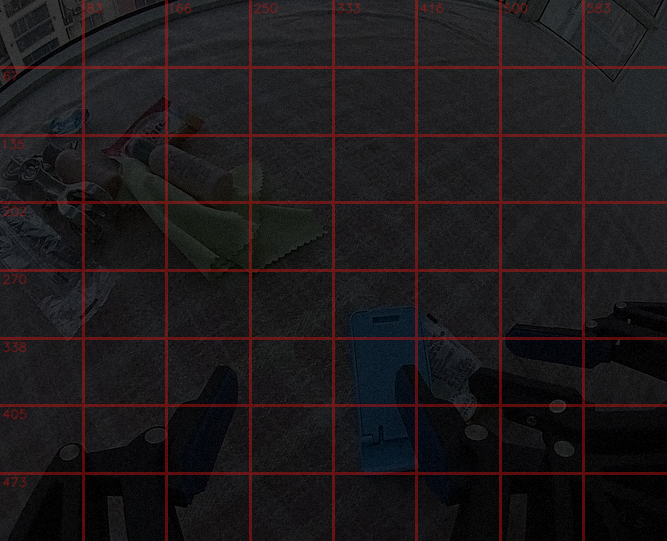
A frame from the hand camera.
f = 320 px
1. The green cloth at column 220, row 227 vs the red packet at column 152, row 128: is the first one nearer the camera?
yes
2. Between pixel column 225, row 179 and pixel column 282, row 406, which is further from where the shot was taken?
pixel column 225, row 179
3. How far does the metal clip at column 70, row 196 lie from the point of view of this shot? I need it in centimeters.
14.1 cm
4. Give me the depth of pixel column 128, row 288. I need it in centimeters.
14.8 cm
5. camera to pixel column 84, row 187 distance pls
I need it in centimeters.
14.2 cm
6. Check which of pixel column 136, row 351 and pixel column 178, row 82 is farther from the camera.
pixel column 178, row 82
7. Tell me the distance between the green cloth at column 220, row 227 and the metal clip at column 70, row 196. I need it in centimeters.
10.6 cm
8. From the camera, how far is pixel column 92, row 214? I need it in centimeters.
15.0 cm
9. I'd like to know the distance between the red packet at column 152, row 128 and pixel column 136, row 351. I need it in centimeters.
15.2 cm
